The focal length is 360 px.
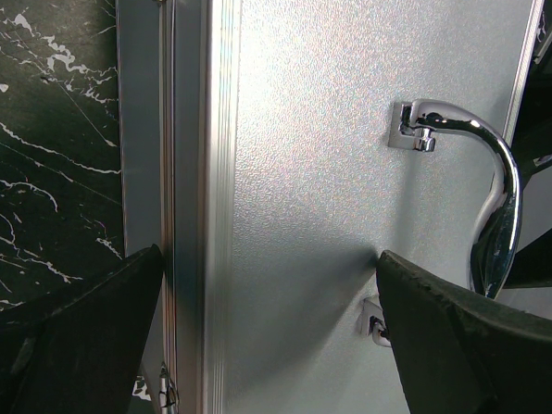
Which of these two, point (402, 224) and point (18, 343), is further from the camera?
point (402, 224)

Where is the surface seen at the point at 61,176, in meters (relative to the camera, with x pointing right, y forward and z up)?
(-0.133, 0.222, 0.019)

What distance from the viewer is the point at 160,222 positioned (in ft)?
0.462

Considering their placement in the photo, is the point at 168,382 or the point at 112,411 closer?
the point at 112,411

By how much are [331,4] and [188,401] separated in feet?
0.461

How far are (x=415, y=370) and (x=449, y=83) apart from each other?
0.365 feet

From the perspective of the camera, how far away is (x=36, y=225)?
0.221 meters

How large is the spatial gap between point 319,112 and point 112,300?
0.084m

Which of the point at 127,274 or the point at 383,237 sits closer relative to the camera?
the point at 127,274

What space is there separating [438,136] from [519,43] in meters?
0.066

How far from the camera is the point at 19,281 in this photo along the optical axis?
0.735 feet

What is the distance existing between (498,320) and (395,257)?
0.187 feet

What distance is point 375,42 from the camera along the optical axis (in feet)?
0.398

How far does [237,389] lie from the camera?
0.127 metres

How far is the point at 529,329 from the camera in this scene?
0.070m

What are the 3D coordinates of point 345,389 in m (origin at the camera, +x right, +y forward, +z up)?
(0.031, 0.160, -0.081)

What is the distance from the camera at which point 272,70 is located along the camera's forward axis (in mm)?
104

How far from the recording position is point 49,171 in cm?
21.8

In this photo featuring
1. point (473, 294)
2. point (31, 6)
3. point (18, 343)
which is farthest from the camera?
point (31, 6)

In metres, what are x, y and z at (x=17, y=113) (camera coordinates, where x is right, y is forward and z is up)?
(-0.147, 0.203, 0.053)

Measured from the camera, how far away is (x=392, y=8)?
0.399 ft

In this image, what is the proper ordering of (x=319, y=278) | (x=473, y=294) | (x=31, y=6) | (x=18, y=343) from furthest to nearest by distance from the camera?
(x=31, y=6) > (x=319, y=278) > (x=473, y=294) > (x=18, y=343)

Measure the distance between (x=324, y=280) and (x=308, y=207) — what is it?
1.21 inches
